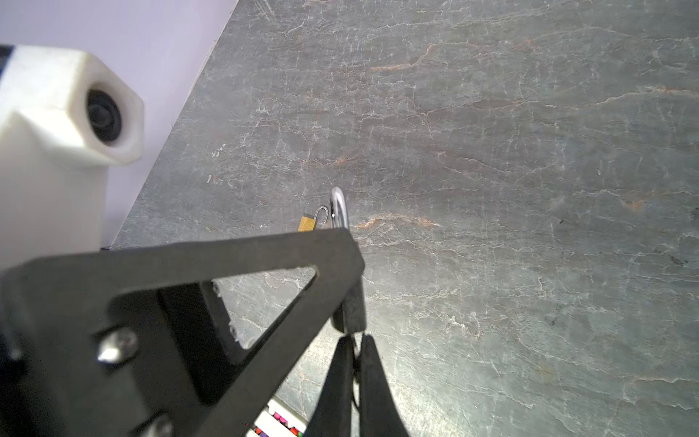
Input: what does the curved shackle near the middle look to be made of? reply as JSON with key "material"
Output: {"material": "metal"}
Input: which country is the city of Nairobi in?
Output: Kenya
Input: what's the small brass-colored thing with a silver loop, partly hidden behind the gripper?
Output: a padlock
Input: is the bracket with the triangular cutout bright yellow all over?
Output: No, that bracket is black or dark gray.
Input: Let me know the depth of the surface at x=456, y=81.
Output: 15.3 inches.
Input: Estimate the distance from the camera to the surface at x=476, y=375.
Output: 11.5 inches.
Input: How far back from the lens is the surface at x=488, y=267?
Output: 12.4 inches.
